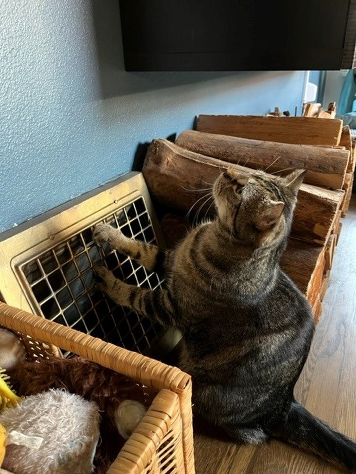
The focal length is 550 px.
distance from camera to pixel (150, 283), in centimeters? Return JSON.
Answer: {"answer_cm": 99.0}
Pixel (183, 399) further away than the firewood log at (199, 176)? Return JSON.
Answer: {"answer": false}
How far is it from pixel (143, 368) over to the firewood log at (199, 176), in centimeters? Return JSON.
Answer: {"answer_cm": 44.3}
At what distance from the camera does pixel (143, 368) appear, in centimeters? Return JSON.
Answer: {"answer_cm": 61.7}
